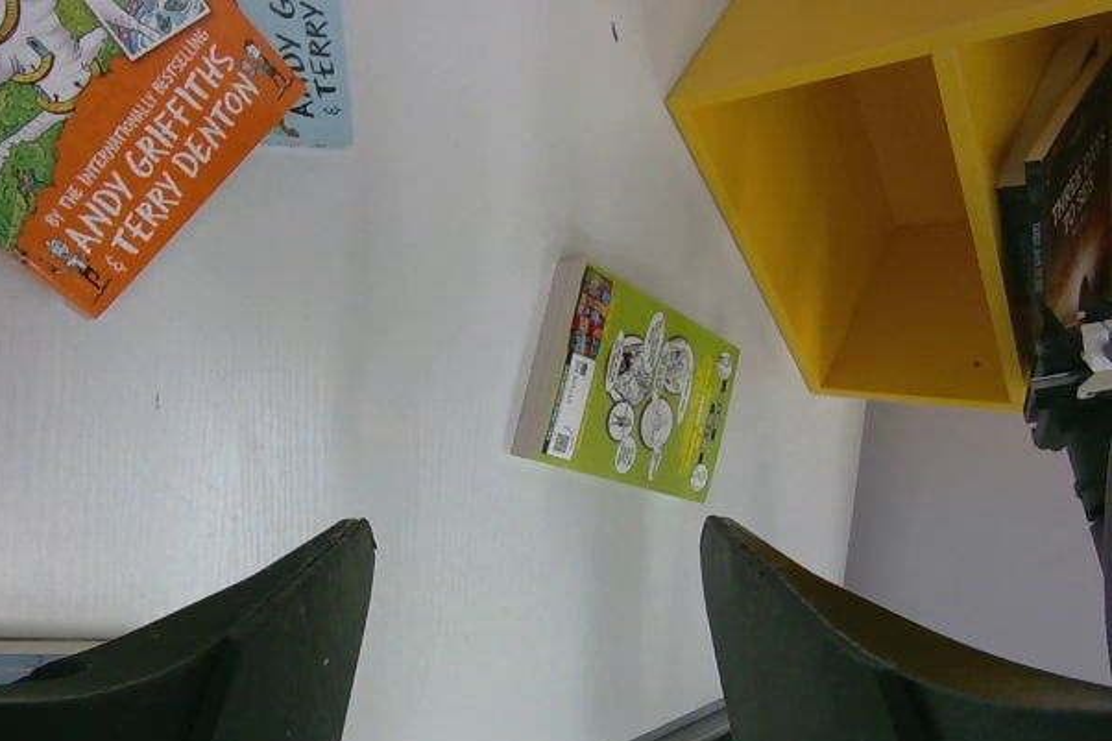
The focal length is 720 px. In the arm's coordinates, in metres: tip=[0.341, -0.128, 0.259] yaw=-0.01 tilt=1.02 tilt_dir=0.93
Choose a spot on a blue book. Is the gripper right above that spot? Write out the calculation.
Blue book: at (305, 28)
Spot straight below the gripper: (174, 446)
Gap right in the picture ≈ 0.058 m
Gap up in the picture ≈ 0.188 m
Picture right, in the arm's axes = (cos(yaw), sin(yaw)) = (cos(-0.01), sin(-0.01)) = (1.000, -0.010)
Picture up, in the arm's axes = (-sin(yaw), cos(yaw)) = (0.010, 1.000)
Move = gap right × picture right + gap up × picture up = 0.058 × (1.000, -0.010) + 0.188 × (0.010, 1.000) = (0.060, 0.187) m
New position = tip + move = (0.341, -0.128) + (0.060, 0.187) = (0.401, 0.059) m
Distance to move = √(0.060² + 0.187²) = 0.196 m
Lined up (within 0.02 m)? 0.196 ≥ 0.02, so no
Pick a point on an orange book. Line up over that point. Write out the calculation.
Orange book: at (91, 119)
Spot straight below the gripper: (174, 446)
Gap right in the picture ≈ -0.035 m
Gap up in the picture ≈ 0.124 m
Picture right, in the arm's axes = (cos(yaw), sin(yaw)) = (cos(-0.01), sin(-0.01)) = (1.000, -0.010)
Picture up, in the arm's axes = (-sin(yaw), cos(yaw)) = (0.010, 1.000)
Move = gap right × picture right + gap up × picture up = -0.035 × (1.000, -0.010) + 0.124 × (0.010, 1.000) = (-0.034, 0.124) m
New position = tip + move = (0.341, -0.128) + (-0.034, 0.124) = (0.307, -0.004) m
Distance to move = √((-0.034)² + 0.124²) = 0.129 m
Lined up already (within 0.02 m)? 0.129 ≥ 0.02, so no
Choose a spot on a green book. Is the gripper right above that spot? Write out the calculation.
Green book: at (628, 388)
Spot straight below the gripper: (174, 446)
Gap right in the picture ≈ 0.288 m
Gap up in the picture ≈ 0.018 m
Picture right, in the arm's axes = (cos(yaw), sin(yaw)) = (cos(-0.01), sin(-0.01)) = (1.000, -0.010)
Picture up, in the arm's axes = (-sin(yaw), cos(yaw)) = (0.010, 1.000)
Move = gap right × picture right + gap up × picture up = 0.288 × (1.000, -0.010) + 0.018 × (0.010, 1.000) = (0.288, 0.015) m
New position = tip + move = (0.341, -0.128) + (0.288, 0.015) = (0.629, -0.113) m
Distance to move = √(0.288² + 0.015²) = 0.288 m
Lined up (within 0.02 m)? 0.288 ≥ 0.02, so no
